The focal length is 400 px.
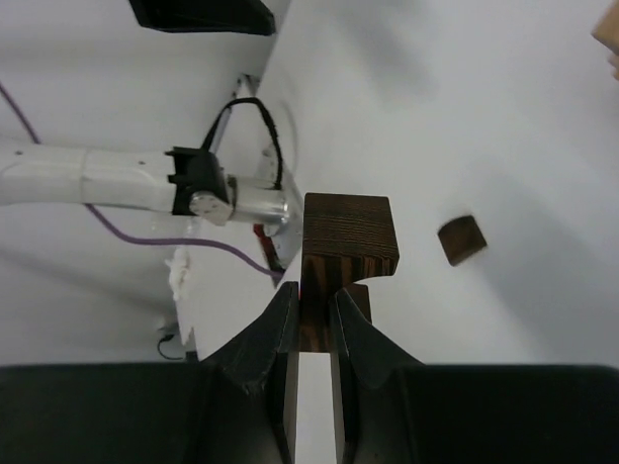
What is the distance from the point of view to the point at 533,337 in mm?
267

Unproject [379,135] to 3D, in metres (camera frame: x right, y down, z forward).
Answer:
(0.075, -0.102, 0.423)

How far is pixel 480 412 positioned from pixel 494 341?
0.297m

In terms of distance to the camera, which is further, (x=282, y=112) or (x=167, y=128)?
(x=167, y=128)

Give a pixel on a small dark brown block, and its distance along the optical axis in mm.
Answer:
(461, 240), 309 mm

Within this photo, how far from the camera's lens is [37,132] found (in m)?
0.768

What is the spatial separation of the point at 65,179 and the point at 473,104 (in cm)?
41.7

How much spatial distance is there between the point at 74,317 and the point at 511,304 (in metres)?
1.159

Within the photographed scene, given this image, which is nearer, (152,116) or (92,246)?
(152,116)

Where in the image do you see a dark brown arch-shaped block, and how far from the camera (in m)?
[348, 245], 0.123 m

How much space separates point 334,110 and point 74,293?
0.901m

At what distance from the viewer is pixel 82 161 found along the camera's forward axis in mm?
445

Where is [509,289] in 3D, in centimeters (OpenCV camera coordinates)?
(14.6, 4.2, 28.5)

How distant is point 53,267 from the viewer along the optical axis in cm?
96.9

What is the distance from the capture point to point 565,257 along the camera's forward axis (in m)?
0.254

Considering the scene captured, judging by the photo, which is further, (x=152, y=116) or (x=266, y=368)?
(x=152, y=116)

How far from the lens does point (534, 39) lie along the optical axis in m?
0.284

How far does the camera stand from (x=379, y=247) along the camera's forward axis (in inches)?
4.87

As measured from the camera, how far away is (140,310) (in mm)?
1165
